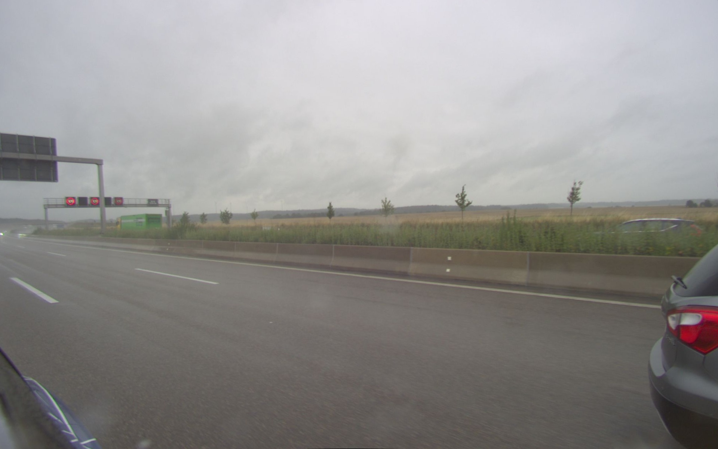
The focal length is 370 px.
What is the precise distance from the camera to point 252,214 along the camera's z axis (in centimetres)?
6386

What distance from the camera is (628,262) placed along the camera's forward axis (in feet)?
26.6

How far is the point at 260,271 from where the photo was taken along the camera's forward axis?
13567mm

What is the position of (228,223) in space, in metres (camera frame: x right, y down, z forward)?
(-24.07, 0.01, 71.76)

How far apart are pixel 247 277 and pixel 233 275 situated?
807 mm

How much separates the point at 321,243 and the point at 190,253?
1050cm

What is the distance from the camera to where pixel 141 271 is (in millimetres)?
13856

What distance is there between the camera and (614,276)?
8338 mm

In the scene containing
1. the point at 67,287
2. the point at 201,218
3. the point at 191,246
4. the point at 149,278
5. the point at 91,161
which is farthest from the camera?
the point at 201,218

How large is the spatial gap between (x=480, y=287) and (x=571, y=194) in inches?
1011

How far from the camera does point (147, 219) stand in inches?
2387

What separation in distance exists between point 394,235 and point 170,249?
17.3 metres

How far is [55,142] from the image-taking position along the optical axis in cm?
3559

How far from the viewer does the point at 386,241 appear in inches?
511

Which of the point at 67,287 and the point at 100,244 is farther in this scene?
the point at 100,244

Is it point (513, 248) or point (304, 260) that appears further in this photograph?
point (304, 260)

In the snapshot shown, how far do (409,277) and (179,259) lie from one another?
46.6 ft

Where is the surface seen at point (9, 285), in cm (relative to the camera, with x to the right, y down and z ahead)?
(-983, 174, 1068)

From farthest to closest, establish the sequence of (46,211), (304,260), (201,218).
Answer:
(201,218) > (46,211) > (304,260)

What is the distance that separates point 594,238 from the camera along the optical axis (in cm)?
911

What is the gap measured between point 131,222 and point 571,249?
239 ft

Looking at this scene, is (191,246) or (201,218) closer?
(191,246)

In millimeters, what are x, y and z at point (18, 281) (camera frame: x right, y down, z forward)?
(-10097, 1710, 11231)
